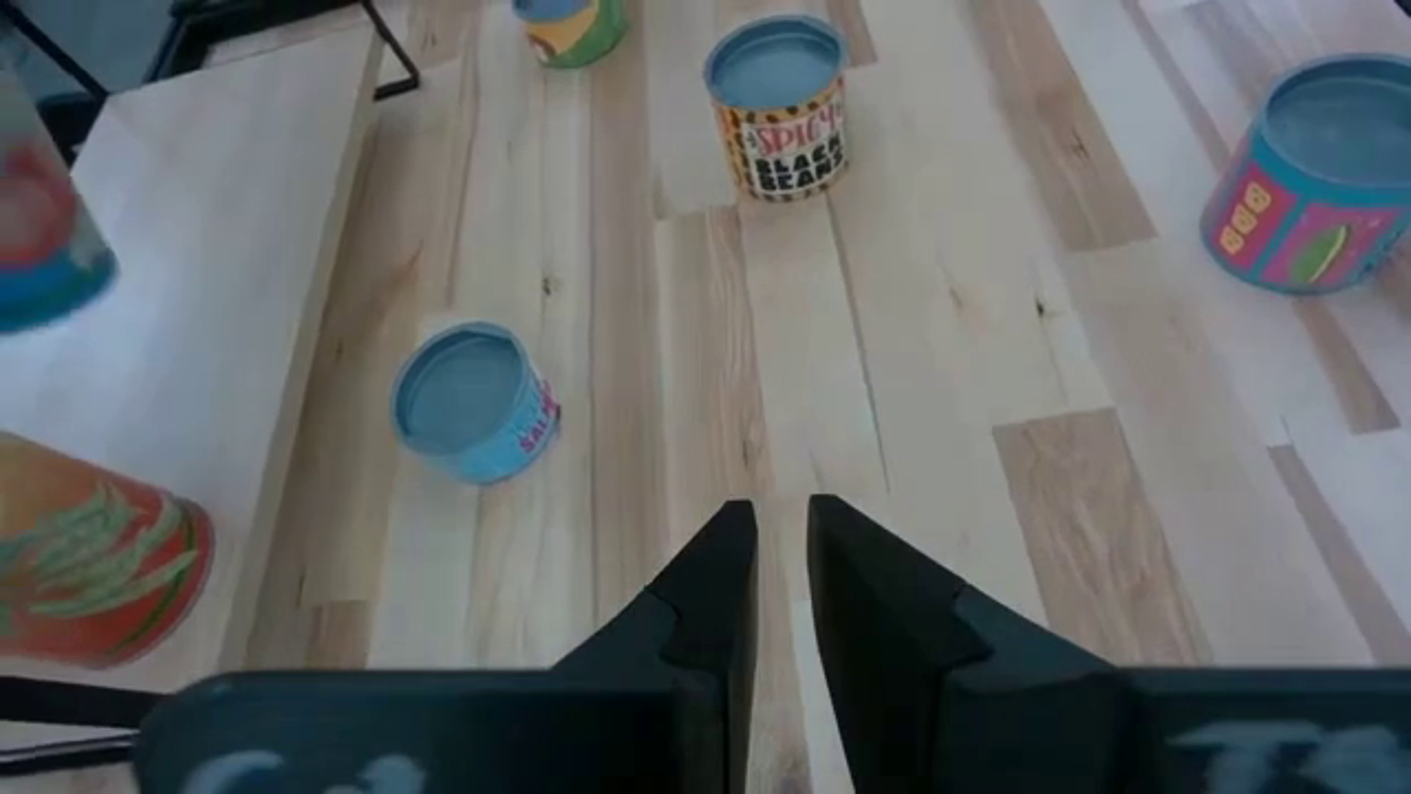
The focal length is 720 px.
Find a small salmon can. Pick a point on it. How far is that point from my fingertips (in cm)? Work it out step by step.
Where the fingertips would meet: at (778, 529), depth ≈ 11.0 cm
Small salmon can: at (472, 398), depth ≈ 31.4 cm
Forward = object depth - fingertip depth = 31.4 - 11.0 = 20.4 cm
Right of the fingertips ≈ -11.6 cm
Down from the fingertips ≈ -2.2 cm
Straight-line distance = √(forward² + right² + down²) = √(20.4² + (-11.6)² + (-2.2)²) = 23.6 cm
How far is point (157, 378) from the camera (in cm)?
33.2
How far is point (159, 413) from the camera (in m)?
0.32
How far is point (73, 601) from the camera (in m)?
0.23
